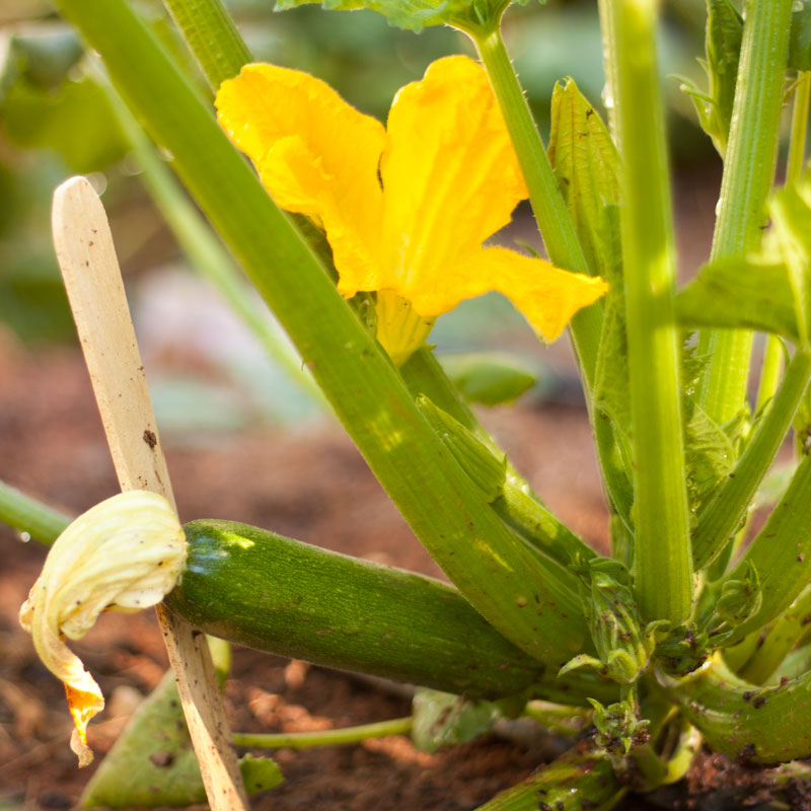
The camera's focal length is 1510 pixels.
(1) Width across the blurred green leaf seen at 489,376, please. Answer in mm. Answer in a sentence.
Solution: The span of the blurred green leaf seen at 489,376 from edge to edge is 23 millimeters.
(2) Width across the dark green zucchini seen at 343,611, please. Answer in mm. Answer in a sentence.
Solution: The span of the dark green zucchini seen at 343,611 from edge to edge is 39 millimeters.
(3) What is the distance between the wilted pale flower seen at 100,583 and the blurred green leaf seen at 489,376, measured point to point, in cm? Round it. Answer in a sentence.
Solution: The straight-line distance between the wilted pale flower seen at 100,583 and the blurred green leaf seen at 489,376 is 24 centimeters.
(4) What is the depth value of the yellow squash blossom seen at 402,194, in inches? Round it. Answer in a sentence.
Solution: The yellow squash blossom seen at 402,194 is at a depth of 20 inches.
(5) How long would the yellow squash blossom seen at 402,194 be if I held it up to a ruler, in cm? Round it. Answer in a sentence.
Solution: Physically, the yellow squash blossom seen at 402,194 is about 14 centimeters in length.
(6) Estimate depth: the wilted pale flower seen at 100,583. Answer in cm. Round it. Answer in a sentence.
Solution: The distance between the lens and the wilted pale flower seen at 100,583 is 47 centimeters.
